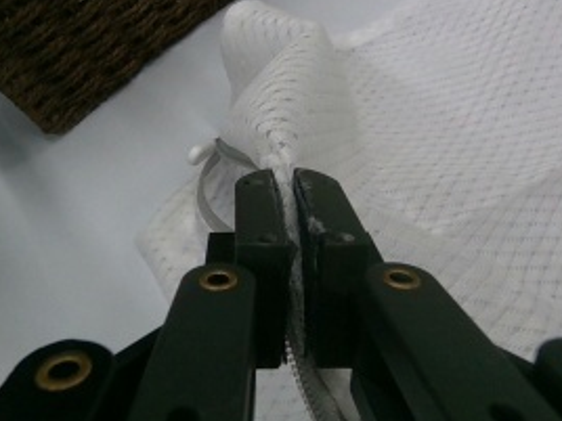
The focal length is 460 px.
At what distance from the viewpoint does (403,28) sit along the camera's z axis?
0.862ft

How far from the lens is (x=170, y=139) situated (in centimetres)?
26.8

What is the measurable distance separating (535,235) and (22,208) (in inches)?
10.88

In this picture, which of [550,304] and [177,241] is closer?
[550,304]

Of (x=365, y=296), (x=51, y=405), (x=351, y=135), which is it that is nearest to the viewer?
(x=51, y=405)

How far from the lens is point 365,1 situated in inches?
11.10

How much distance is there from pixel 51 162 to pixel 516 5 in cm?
29.0

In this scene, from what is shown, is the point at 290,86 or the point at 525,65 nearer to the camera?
the point at 290,86

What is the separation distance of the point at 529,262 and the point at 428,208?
0.044 metres

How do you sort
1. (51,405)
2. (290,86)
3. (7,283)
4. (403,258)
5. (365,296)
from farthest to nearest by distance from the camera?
(7,283), (403,258), (290,86), (365,296), (51,405)

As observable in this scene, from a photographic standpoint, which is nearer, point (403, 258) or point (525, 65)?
point (403, 258)

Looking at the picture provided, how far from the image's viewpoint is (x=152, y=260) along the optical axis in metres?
0.229

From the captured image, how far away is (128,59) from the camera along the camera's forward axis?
287 millimetres

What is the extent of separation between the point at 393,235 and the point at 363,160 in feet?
0.141

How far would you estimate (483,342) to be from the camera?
60 millimetres

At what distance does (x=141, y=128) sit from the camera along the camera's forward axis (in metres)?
0.278

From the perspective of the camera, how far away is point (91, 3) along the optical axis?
0.823 ft

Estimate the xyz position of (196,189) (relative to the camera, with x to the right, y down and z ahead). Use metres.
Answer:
(-0.043, -0.011, 0.230)

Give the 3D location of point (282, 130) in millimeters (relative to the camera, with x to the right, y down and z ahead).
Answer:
(0, -24, 137)

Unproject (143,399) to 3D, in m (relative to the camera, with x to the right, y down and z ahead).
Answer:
(-0.015, 0.021, 0.050)

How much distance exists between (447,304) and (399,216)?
14.0 centimetres

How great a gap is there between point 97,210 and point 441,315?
9.04 inches

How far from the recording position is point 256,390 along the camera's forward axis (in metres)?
0.183
